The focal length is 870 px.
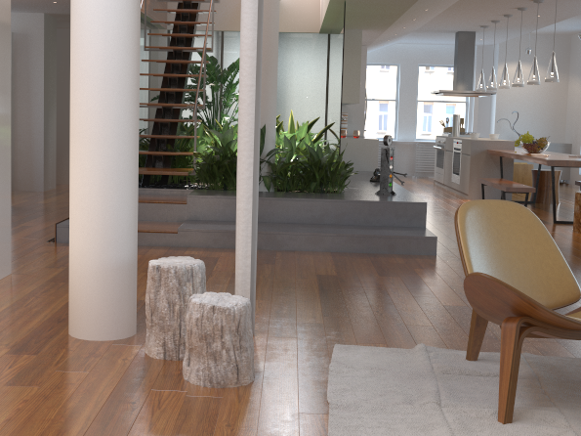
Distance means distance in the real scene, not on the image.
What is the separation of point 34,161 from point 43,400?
28.5ft

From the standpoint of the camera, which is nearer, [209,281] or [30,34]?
[209,281]

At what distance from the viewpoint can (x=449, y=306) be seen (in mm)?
5114

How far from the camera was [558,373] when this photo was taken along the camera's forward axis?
3.80 m

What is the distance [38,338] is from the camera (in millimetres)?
4056

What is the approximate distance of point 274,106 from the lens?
8.20 m

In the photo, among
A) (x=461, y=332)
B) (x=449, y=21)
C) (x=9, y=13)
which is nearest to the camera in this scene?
(x=461, y=332)

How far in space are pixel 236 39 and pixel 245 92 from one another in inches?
334

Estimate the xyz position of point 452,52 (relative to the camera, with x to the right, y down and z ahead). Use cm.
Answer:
(310, -317, 1670)

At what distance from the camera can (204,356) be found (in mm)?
3438

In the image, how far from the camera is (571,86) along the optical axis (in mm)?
16060

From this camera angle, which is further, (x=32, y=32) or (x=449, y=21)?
(x=449, y=21)

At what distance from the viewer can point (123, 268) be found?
160 inches

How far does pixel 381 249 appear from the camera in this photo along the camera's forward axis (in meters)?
7.02

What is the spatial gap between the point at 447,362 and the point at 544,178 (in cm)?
852

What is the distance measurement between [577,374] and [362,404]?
43.2 inches

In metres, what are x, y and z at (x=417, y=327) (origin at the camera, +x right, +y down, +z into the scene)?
(0.66, 0.57, 4.55)

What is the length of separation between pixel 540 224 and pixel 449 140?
32.9 ft

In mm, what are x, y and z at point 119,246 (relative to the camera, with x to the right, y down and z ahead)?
(-804, 135, 4044)

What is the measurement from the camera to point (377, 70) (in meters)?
16.9

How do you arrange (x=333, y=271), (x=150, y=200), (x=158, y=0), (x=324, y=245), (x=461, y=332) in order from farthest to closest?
1. (x=158, y=0)
2. (x=150, y=200)
3. (x=324, y=245)
4. (x=333, y=271)
5. (x=461, y=332)

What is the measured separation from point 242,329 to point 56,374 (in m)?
0.79

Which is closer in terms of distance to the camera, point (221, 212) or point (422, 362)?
point (422, 362)
